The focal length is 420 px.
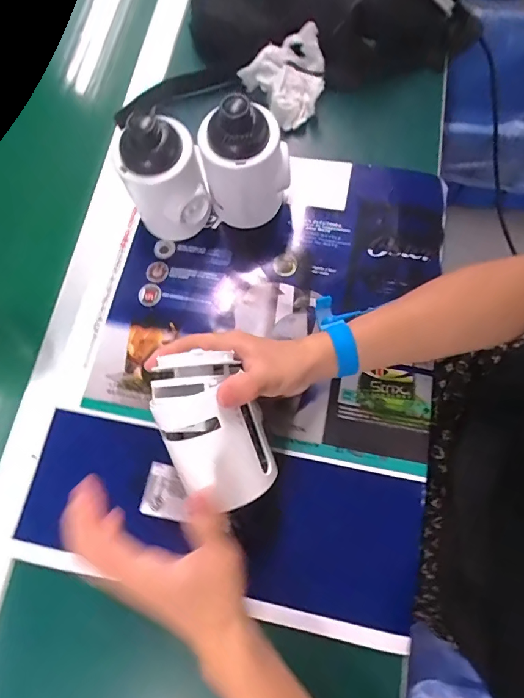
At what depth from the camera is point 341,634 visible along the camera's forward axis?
13.17 inches

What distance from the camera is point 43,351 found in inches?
16.38

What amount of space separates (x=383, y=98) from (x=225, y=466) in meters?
0.494

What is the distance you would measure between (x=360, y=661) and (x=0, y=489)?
341 millimetres

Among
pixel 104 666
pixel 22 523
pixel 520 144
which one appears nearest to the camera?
pixel 104 666

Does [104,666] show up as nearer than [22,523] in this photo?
Yes

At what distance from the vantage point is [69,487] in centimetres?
38.1

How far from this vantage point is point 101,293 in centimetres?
43.2

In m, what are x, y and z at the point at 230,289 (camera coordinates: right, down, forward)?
(-0.032, -0.061, 0.426)

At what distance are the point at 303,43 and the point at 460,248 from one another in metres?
0.825

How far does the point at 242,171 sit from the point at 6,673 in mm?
451

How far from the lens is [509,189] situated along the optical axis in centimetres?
94.4

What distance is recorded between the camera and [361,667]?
0.325 metres

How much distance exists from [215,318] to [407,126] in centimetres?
38.9

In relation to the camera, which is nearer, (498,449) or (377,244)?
(498,449)

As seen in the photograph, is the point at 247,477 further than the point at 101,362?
No

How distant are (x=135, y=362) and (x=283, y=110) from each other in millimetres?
311

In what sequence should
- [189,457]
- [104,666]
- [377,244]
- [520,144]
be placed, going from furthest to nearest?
[520,144], [377,244], [104,666], [189,457]

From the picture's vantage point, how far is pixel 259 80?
44.9cm

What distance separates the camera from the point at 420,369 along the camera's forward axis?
393 millimetres

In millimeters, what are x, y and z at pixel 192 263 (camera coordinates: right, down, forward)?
(-73, -90, 435)

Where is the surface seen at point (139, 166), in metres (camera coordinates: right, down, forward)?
(-0.105, -0.157, 0.356)

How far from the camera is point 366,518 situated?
0.369 metres
